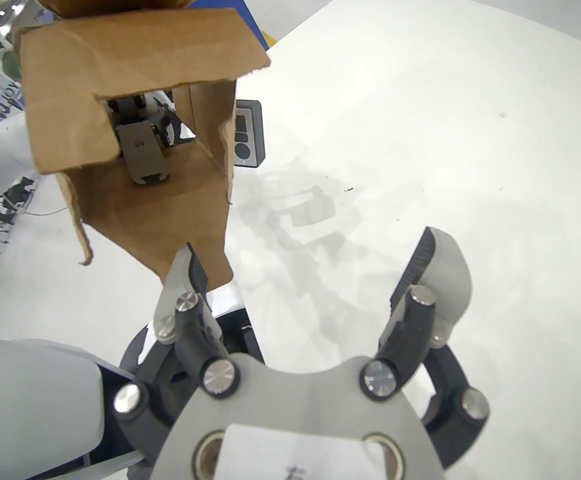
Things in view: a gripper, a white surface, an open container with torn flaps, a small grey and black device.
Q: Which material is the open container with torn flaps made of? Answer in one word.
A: Cardboard
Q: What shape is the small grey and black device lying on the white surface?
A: It is roughly rectangular.
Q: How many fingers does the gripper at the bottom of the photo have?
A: Two fingers
Q: Estimate depth: the point at column 239, row 153. (Unit: cm) Digits only.
A: 24.6
